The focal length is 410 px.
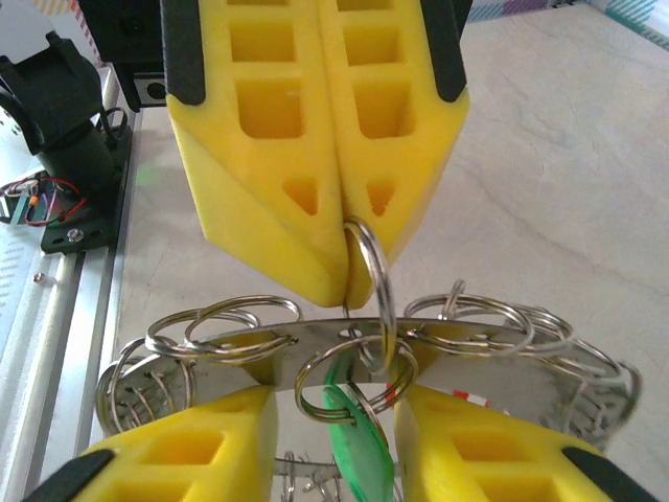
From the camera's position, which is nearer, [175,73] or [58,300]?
[175,73]

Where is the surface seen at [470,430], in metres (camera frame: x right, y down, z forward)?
(0.024, 0.031, 0.071)

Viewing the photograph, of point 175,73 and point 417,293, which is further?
point 417,293

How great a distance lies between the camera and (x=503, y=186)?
406 mm

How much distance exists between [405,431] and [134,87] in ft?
0.386

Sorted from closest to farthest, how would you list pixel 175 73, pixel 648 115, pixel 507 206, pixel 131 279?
pixel 175 73
pixel 131 279
pixel 507 206
pixel 648 115

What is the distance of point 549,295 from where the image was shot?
0.324 metres

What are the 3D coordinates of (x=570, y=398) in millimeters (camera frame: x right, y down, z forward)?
(53, 32, 90)

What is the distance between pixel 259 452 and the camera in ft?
0.232

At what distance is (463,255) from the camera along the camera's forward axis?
35.6 centimetres

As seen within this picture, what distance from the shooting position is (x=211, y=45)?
0.214 feet

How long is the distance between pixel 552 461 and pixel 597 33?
28.98 inches

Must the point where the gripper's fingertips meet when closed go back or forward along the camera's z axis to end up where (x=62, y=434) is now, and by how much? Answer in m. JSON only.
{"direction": "forward", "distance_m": 0.189}

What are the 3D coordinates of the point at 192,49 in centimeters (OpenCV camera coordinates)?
(-2.2, -3.2, 6.5)

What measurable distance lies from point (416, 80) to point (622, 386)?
3.03 inches

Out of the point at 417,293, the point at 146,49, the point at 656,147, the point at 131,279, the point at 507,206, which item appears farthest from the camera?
the point at 656,147

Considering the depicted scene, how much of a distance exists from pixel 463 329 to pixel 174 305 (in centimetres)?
30.8

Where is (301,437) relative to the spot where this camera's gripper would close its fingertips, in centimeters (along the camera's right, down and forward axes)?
(-2.0, 8.7, 17.7)

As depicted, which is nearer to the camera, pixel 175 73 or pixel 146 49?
pixel 175 73

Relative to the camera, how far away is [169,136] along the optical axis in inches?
19.84

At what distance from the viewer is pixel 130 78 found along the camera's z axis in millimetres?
117

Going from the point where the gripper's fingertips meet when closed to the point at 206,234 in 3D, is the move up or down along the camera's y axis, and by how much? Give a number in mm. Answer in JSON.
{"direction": "up", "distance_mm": 38}

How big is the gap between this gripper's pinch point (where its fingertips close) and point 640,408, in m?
0.274

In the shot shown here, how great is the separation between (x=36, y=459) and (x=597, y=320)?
0.410m

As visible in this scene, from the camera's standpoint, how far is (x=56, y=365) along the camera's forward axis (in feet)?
1.036

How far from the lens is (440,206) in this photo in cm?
39.5

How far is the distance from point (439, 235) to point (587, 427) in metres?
0.286
